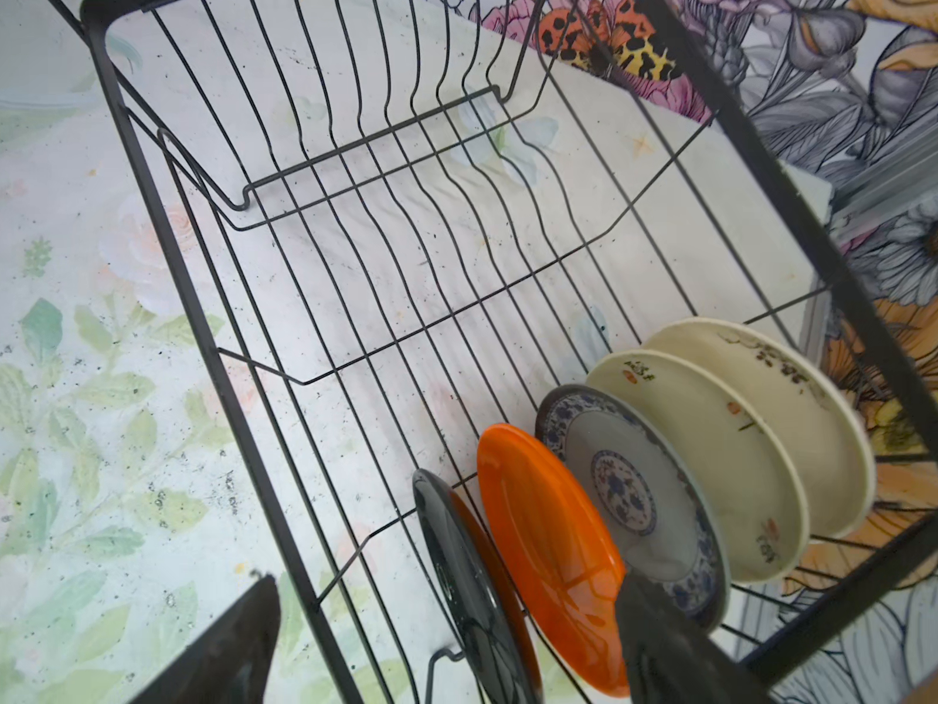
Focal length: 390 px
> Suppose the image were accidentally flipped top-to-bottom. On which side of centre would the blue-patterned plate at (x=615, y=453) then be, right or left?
Right
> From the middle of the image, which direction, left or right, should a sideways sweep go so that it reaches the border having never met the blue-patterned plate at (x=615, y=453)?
Left
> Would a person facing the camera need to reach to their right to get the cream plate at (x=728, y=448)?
No
